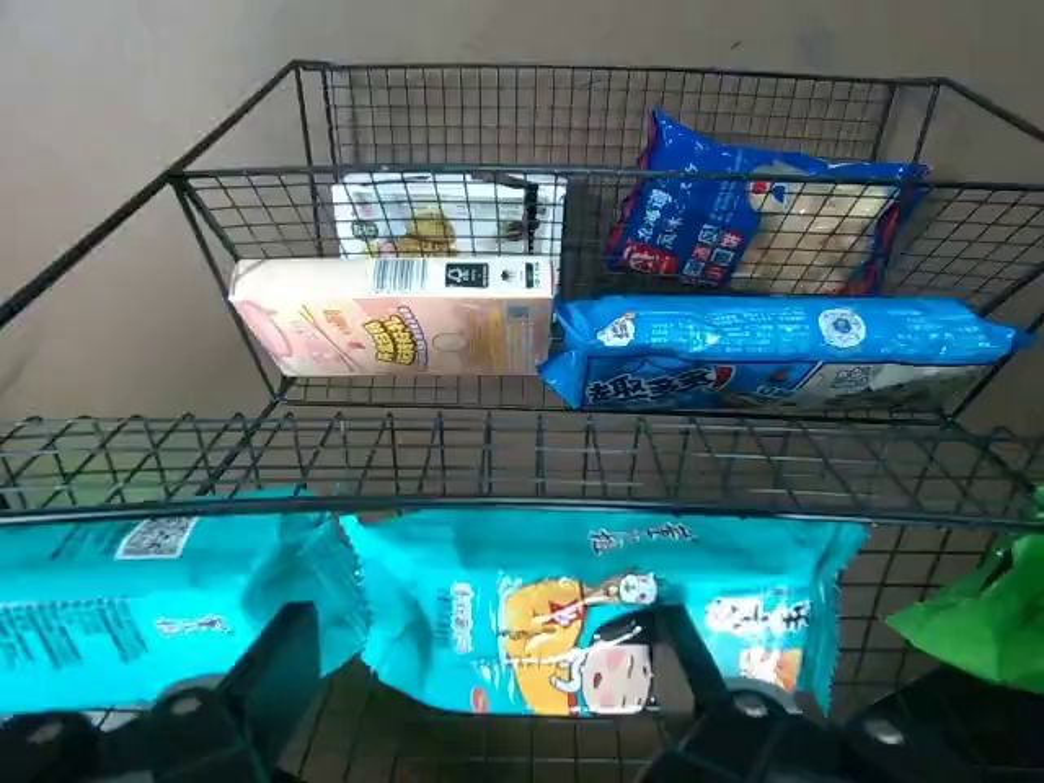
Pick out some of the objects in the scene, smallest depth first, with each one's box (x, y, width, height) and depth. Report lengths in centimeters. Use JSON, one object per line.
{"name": "blue snack package", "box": [347, 509, 519, 207], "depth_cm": 15.2}
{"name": "green snack bag", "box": [887, 535, 157, 158], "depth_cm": 15.3}
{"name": "blue snack package", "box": [540, 295, 489, 114], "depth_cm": 30.6}
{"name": "pink box", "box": [230, 256, 325, 121], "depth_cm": 31.0}
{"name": "blue snack package", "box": [607, 111, 320, 183], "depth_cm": 42.5}
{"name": "white box", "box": [331, 171, 235, 110], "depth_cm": 42.7}

